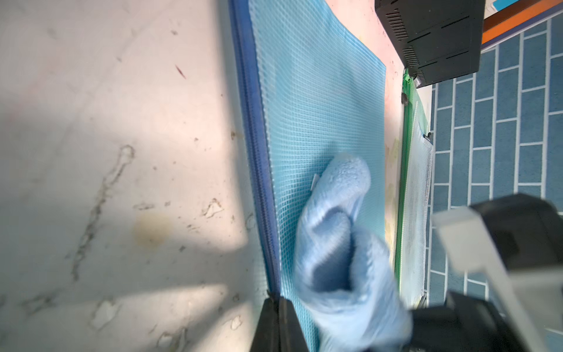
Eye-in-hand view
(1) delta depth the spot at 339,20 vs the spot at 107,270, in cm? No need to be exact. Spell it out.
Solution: nine centimetres
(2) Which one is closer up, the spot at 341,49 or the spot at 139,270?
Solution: the spot at 139,270
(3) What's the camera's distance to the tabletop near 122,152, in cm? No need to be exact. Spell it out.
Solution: seven centimetres
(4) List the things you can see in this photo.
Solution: A worn pale surface, a light blue textured mat or cloth with a darker blue edge, a crumpled fuzzy light blue cloth, black and grey gripper parts, a black object with slots, a green-edged item, an orange strip and blue-grey brick-patterned tiles are in view.
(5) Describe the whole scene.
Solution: A light blue textured mat or cloth with a darker blue edge lies on a pale, stained and chipped surface, with a bunched-up fuzzy blue cloth on top of it near the gripper. A black slotted object and a green-edged item sit beyond the mat. Blue-grey tiles in a brick pattern run along the right side of the view.
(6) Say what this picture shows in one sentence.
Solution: A close-up view from a gripper shows a crumpled fuzzy blue cloth on a flat light blue textured piece, laid on a worn pale surface beside blue-grey tiles.
